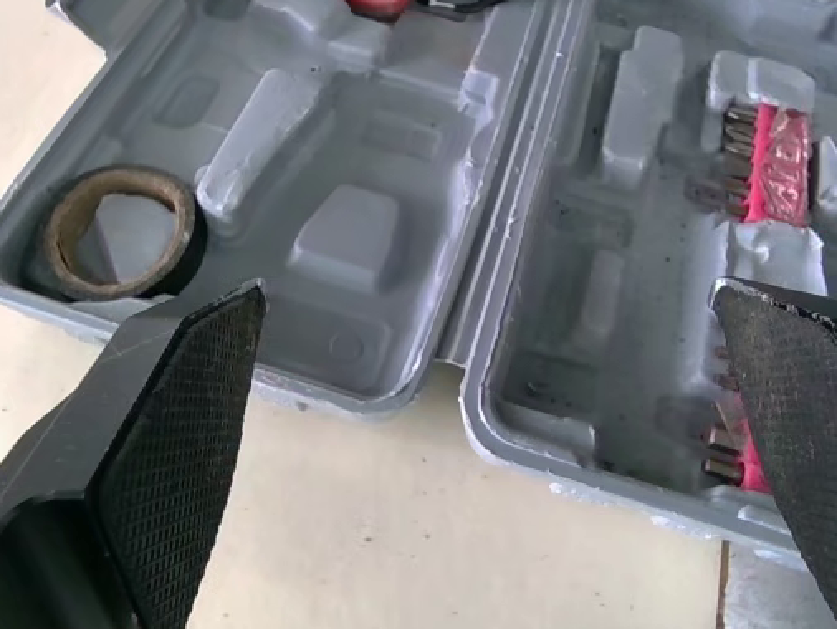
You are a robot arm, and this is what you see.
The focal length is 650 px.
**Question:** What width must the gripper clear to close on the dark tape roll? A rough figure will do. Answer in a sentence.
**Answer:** That'd be about 43 mm.

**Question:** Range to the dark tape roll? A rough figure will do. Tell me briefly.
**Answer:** 178 mm, roughly.

